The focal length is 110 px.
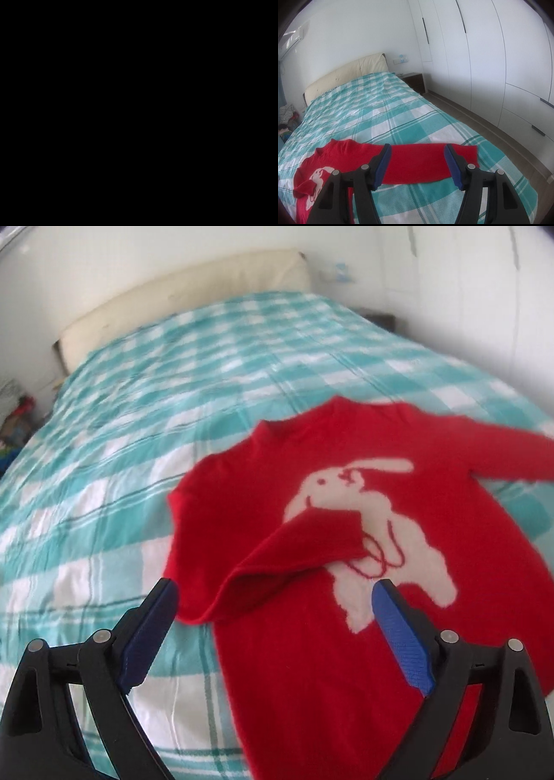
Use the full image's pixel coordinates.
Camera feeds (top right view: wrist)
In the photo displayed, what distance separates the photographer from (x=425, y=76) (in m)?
1.895

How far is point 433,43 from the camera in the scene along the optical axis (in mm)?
1225

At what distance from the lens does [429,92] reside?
1931mm

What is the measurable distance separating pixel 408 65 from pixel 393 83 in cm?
87.1

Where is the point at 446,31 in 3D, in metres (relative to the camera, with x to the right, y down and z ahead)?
(0.341, -1.012, 0.890)

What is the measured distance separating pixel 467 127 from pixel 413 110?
0.739ft

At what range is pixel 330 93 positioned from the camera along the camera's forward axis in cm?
111.9

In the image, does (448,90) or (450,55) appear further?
(448,90)

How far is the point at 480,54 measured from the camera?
67.8 centimetres

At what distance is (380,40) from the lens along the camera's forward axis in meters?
1.370

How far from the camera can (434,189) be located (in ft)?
0.599

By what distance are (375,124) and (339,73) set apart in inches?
58.08

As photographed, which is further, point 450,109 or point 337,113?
point 450,109

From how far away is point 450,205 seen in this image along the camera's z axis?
0.143 m

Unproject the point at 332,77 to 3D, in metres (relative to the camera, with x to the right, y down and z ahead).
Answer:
(-1.340, -0.655, 1.178)

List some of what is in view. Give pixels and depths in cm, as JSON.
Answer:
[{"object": "cream headboard", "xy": [347, 75], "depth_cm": 126.3}, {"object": "dark nightstand", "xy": [414, 81], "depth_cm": 156.6}]

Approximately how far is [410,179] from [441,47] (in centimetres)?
144.0

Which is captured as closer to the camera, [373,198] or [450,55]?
[373,198]
